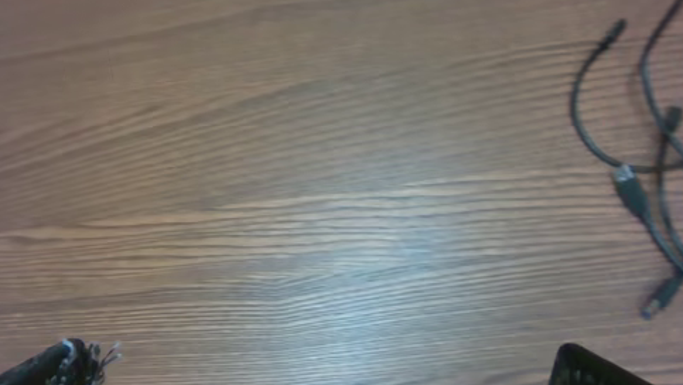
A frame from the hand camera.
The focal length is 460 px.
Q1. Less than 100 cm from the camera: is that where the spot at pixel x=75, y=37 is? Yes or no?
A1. yes

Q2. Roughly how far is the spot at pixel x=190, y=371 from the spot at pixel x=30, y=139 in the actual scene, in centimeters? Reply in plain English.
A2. The vector from the spot at pixel x=190, y=371 to the spot at pixel x=30, y=139 has a length of 30.9 cm.

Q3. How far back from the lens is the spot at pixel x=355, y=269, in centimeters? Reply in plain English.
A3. The camera is separated from the spot at pixel x=355, y=269 by 39.8 cm.

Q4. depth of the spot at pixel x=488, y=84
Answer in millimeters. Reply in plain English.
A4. From the lens, the spot at pixel x=488, y=84 is about 435 mm away.

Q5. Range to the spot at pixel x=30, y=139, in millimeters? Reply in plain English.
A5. Seen from the camera, the spot at pixel x=30, y=139 lies at a depth of 483 mm.

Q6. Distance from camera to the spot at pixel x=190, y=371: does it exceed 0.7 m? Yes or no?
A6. no

